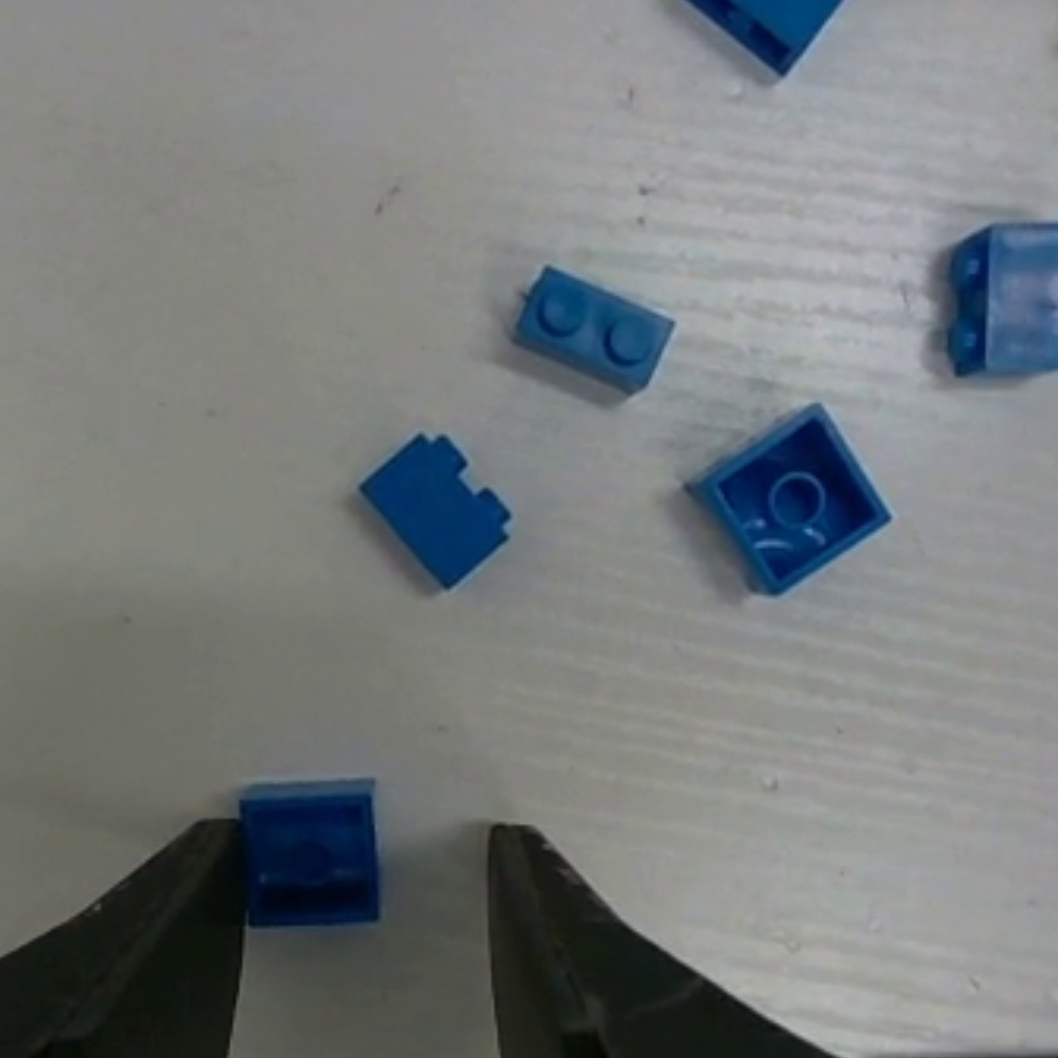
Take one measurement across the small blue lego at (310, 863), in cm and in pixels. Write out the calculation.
Actual size ≈ 1.7 cm
Endpoints: (306, 785), (314, 923)
Apparent size = √((314 - 306)² + (923 - 785)²) = 138 px
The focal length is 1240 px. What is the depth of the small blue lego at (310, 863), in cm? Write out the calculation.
Depth = focal length · actual size / apparent size = 1240 · 1.7 / 138 = 15.3 cm
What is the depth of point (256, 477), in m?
0.146
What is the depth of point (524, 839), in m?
0.140
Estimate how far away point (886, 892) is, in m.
0.152
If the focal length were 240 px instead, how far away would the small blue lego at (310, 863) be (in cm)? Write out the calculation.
Depth = focal length · actual size / apparent size = 240 · 1.7 / 138 = 3.0 cm
